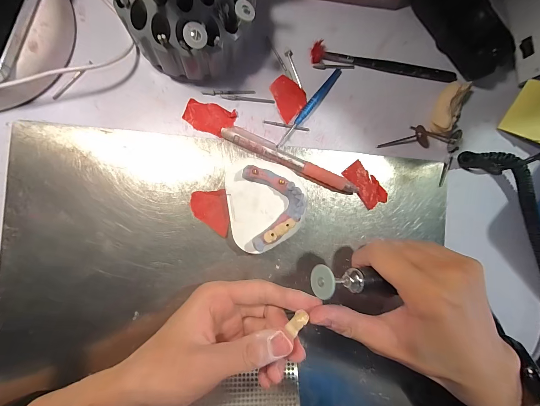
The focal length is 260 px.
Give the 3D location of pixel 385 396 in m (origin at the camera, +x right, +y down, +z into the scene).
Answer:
(0.112, 0.188, 0.251)

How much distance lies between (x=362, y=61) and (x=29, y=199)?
0.321 meters

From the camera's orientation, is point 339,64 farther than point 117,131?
Yes

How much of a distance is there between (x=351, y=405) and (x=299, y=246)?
6.18 inches

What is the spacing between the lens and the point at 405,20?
260 mm

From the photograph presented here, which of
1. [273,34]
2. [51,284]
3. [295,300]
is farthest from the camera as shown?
[273,34]

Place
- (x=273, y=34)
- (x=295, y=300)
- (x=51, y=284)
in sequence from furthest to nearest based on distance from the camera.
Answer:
(x=273, y=34), (x=51, y=284), (x=295, y=300)

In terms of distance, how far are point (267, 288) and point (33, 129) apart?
0.232 m

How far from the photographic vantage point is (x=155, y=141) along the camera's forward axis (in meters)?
0.228

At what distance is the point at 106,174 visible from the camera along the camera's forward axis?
22.0 cm

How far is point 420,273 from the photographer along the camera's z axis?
164mm

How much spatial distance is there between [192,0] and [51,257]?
22.4cm

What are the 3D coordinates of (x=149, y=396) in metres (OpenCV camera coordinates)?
(-0.071, 0.113, 0.151)

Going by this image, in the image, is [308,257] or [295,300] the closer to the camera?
[295,300]

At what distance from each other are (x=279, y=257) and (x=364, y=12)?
0.255 m

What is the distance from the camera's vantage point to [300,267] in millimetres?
238

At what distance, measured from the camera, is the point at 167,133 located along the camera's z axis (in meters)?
0.230

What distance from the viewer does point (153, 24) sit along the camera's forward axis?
0.578 feet

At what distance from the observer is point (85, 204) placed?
21.7cm

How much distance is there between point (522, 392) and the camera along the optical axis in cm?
18.8

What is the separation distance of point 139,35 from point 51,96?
0.327 ft

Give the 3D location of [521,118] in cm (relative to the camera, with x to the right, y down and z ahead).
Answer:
(25.8, -8.6, 26.4)

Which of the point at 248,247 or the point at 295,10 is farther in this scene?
the point at 295,10
